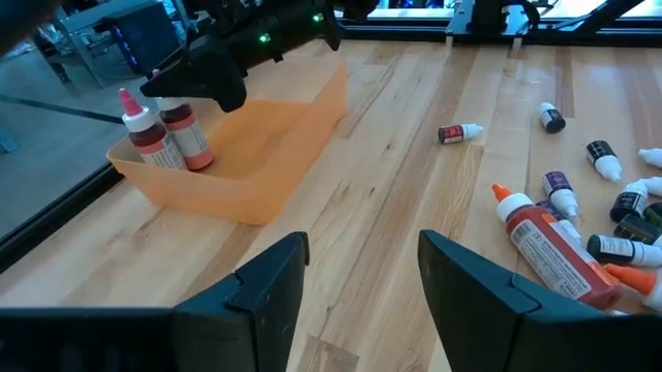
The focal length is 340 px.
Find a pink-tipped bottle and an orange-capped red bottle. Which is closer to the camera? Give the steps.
Pink-tipped bottle: pixel (155, 145), depth ≈ 34.0 cm
Orange-capped red bottle: pixel (571, 273), depth ≈ 21.7 cm
Comparison: 21.7 < 34.0
Closer to the camera: orange-capped red bottle
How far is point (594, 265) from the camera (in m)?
0.215
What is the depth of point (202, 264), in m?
0.303
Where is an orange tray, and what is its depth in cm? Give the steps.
Position in the image: (267, 138)
Opposite edges: (155, 202), (345, 97)
Size in pixels = √((345 − 155)² + (202 − 97)²) = 217 px
Physical size ≈ 26.2 cm
Distance from the camera = focal length × physical size / size in pixels = 340 × 26.2 / 217 = 41.1 cm
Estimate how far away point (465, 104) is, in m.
0.436
